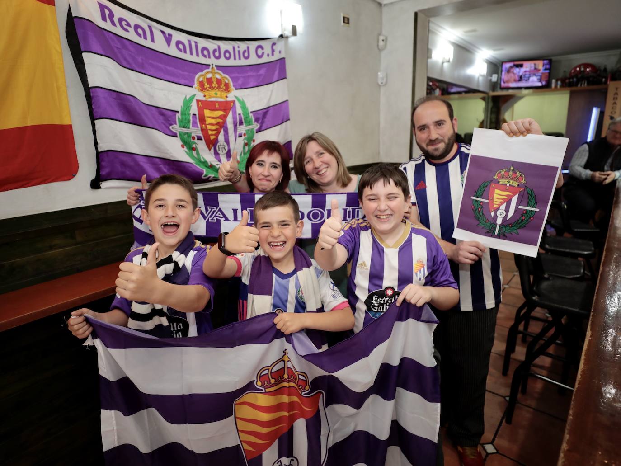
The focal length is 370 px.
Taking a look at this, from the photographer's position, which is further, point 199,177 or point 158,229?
point 199,177

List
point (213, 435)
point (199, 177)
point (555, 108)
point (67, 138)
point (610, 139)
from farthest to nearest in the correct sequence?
point (555, 108) > point (610, 139) > point (199, 177) > point (67, 138) > point (213, 435)

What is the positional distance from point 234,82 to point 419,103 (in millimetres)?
1666

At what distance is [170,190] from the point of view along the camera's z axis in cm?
153

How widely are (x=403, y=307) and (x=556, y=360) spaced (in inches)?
84.6

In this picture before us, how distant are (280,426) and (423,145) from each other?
1.44 metres

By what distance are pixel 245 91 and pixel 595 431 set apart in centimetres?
299

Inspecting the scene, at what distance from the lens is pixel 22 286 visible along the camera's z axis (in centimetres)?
196

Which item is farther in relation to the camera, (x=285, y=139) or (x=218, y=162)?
(x=285, y=139)

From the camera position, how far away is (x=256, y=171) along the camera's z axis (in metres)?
2.05

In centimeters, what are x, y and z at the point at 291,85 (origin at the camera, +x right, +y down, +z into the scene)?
(-19, -144, 358)

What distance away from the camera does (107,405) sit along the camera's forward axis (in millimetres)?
1375

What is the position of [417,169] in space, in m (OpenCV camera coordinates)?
(0.56, -0.33, 1.92)

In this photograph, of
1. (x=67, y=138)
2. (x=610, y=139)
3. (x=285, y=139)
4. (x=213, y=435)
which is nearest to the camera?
(x=213, y=435)

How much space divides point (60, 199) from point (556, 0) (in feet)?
22.4

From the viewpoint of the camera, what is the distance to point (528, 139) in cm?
156

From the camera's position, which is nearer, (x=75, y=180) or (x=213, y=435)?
(x=213, y=435)

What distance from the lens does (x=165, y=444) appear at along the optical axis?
142 cm

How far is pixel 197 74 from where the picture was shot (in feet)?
8.87

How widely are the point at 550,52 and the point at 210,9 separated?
10.1 m

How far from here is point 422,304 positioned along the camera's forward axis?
1380mm

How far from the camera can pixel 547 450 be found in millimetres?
2062

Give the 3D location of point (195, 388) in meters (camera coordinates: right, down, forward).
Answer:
(-0.42, 0.57, 1.35)
